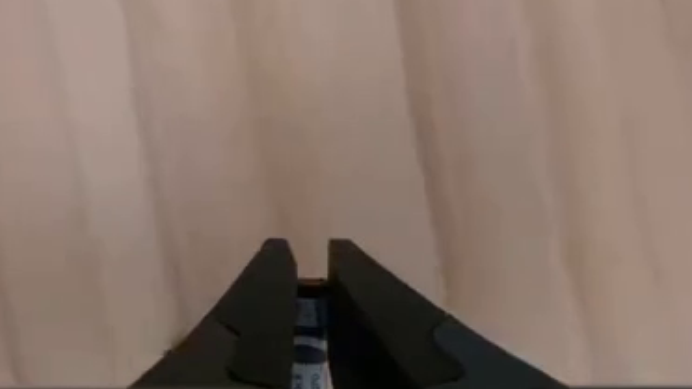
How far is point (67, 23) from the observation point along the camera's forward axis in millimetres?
120

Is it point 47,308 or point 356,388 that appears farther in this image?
point 47,308

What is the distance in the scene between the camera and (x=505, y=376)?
64 millimetres

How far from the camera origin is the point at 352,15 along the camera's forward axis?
12.7cm

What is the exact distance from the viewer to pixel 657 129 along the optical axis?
0.137m

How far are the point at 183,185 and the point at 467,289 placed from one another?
0.212ft

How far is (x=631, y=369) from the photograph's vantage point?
0.141 m

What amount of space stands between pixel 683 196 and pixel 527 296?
0.039 meters

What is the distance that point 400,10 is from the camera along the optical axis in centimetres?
12.8

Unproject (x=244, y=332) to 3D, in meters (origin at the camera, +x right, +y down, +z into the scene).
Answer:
(-0.012, 0.016, 0.070)

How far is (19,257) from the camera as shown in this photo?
123mm

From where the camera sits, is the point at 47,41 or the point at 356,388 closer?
the point at 356,388

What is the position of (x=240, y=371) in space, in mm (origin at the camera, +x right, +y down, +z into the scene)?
(-11, 18, 61)

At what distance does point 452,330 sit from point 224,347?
0.089 feet

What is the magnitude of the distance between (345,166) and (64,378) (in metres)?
0.076

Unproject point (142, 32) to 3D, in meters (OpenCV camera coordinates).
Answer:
(-0.043, -0.034, 0.122)

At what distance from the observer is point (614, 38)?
0.441 feet

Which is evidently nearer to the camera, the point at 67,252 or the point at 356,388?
the point at 356,388

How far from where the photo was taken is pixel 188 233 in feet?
0.416

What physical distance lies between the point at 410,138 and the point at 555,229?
0.036 meters
